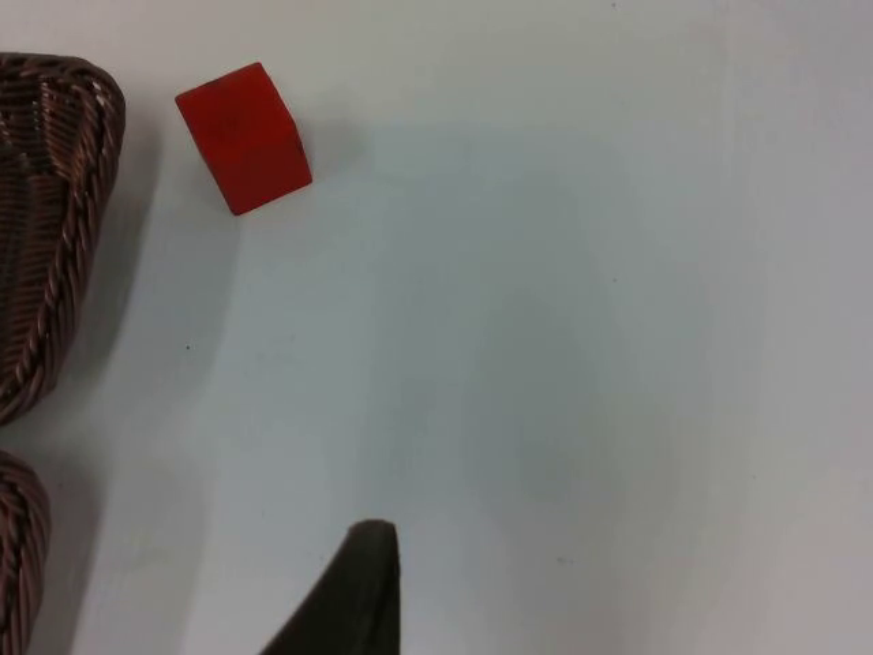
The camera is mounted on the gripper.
Operator: 3 cm: is the red cube wider than that?
Robot: Yes.
Operator: How far is the red cube from where the picture was taken? Give it in cm.
Robot: 42.2
